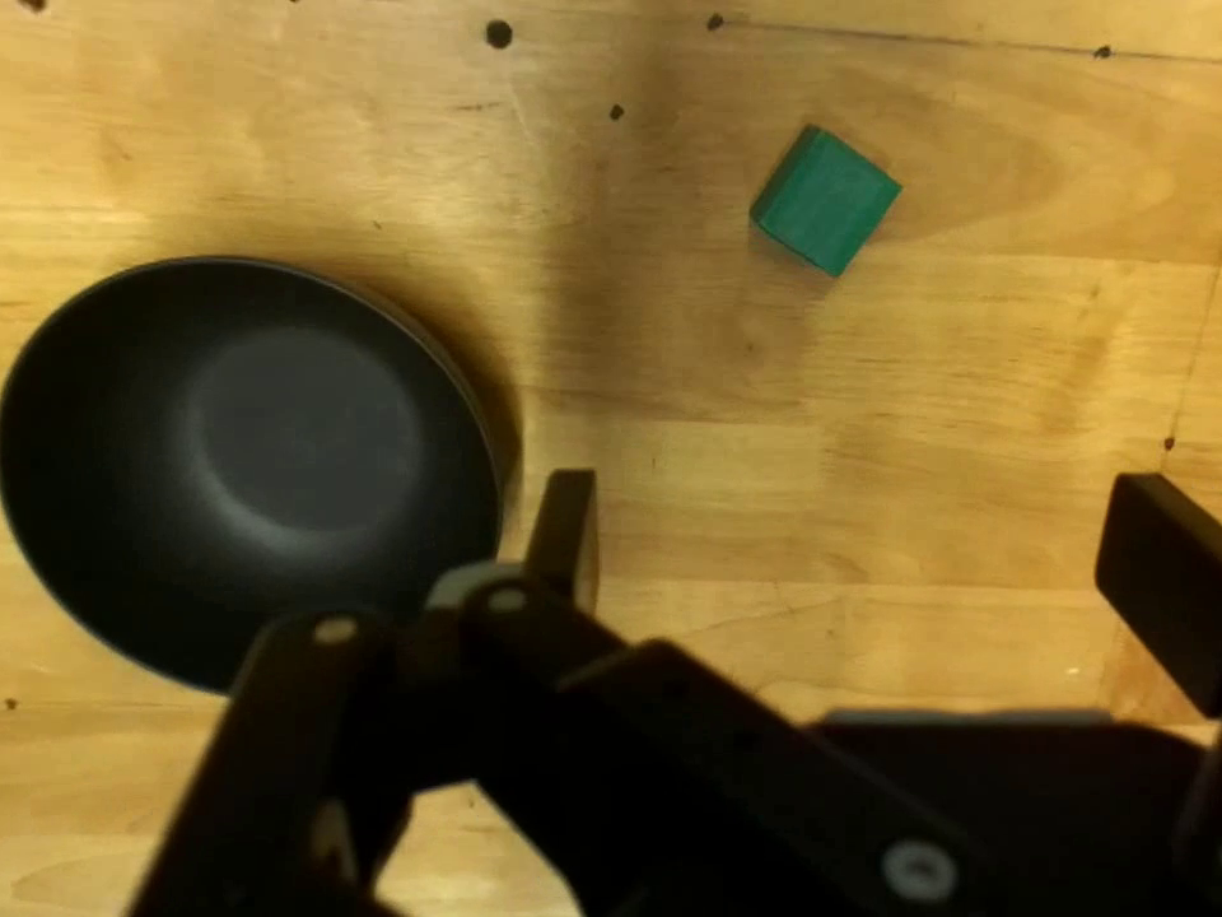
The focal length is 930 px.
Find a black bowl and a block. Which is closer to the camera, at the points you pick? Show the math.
Black bowl: at (250, 475), depth ~ 39.3 cm
Block: at (826, 199), depth ~ 34.1 cm
Comparison: 34.1 < 39.3
Answer: block
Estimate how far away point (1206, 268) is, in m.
0.376
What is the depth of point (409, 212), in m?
0.359
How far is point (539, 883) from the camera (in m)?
0.481
